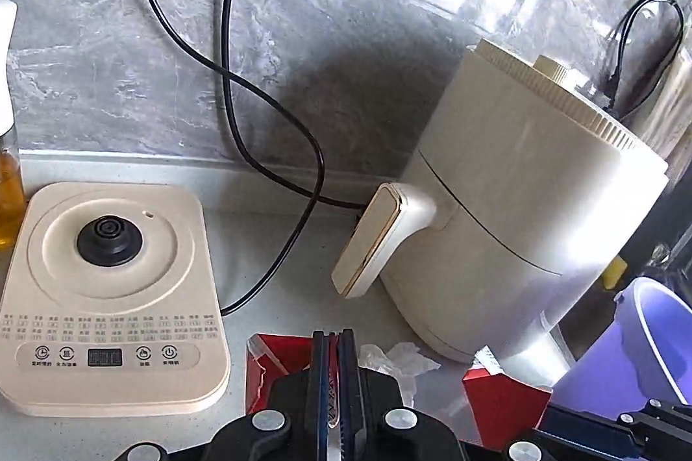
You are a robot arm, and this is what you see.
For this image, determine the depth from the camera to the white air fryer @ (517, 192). 26.1 centimetres
